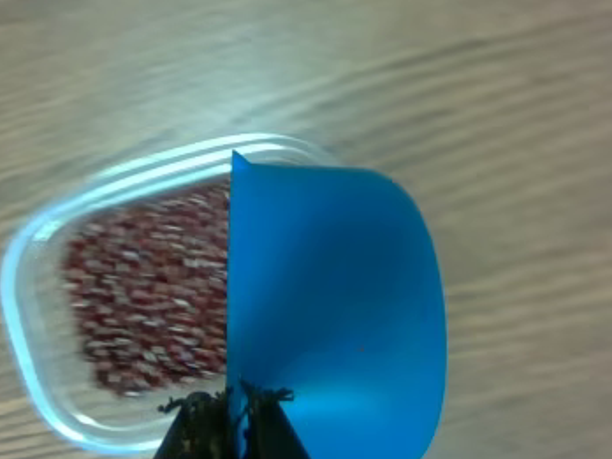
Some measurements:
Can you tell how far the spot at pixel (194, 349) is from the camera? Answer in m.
about 0.28 m

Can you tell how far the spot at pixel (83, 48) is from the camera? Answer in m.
about 0.29 m

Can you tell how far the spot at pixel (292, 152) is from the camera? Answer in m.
about 0.30 m

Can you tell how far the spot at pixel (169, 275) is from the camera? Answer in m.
about 0.28 m

